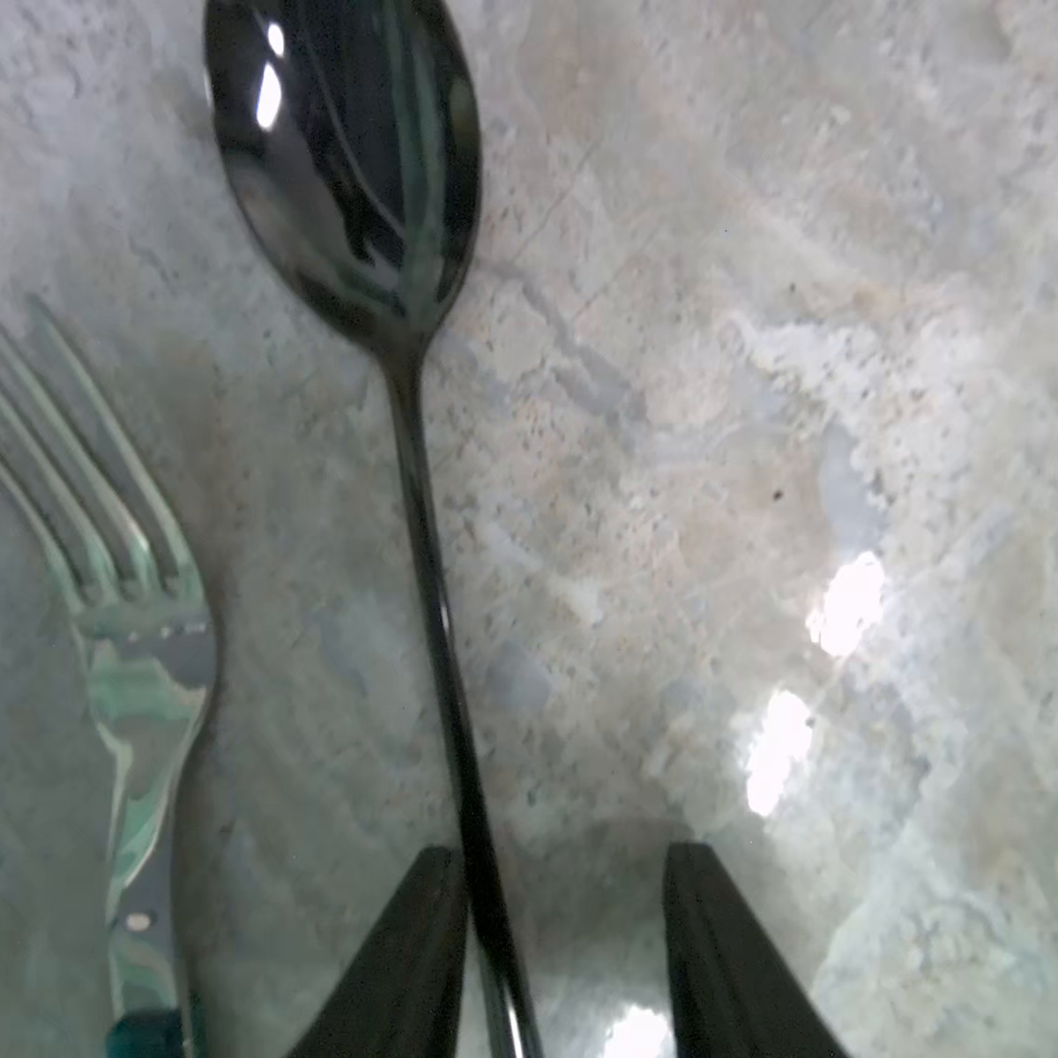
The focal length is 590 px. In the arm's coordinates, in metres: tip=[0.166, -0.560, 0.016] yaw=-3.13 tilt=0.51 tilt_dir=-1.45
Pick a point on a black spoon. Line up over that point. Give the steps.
Black spoon: at (341, 90)
Where the gripper would land: (568, 851)
Gap right in the image ≈ -0.033 m
Gap up in the image ≈ 0.113 m
Image right, in the arm's axes = (cos(yaw), sin(yaw)) = (cos(-3.13), sin(-3.13)) = (-1.000, -0.012)
Image up, in the arm's axes = (-sin(yaw), cos(yaw)) = (0.012, -1.000)
Move = gap right * image right + gap up * image up = -0.033 * (-1.000, -0.012) + 0.113 * (0.012, -1.000) = (0.034, -0.113) m
Goal = tip + move = (0.166, -0.560) + (0.034, -0.113) = (0.200, -0.673) m
Distance to move = sqrt(0.034^2 + (-0.113)^2) = 0.118 m
Lined up before moving (within 0.02 m)? 0.118 >= 0.02, so no
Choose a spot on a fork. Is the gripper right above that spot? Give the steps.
Fork: at (142, 619)
Where the gripper would land: (568, 851)
Gap right in the image ≈ -0.073 m
Gap up in the image ≈ 0.038 m
Image right, in the arm's axes = (cos(yaw), sin(yaw)) = (cos(-3.13), sin(-3.13)) = (-1.000, -0.012)
Image up, in the arm's axes = (-sin(yaw), cos(yaw)) = (0.012, -1.000)
Move = gap right * image right + gap up * image up = -0.073 * (-1.000, -0.012) + 0.038 * (0.012, -1.000) = (0.073, -0.037) m
Goal = tip + move = (0.166, -0.560) + (0.073, -0.037) = (0.239, -0.597) m
Distance to move = sqrt(0.073^2 + (-0.037)^2) = 0.082 m
Lined up (within 0.02 m)? 0.082 >= 0.02, so no
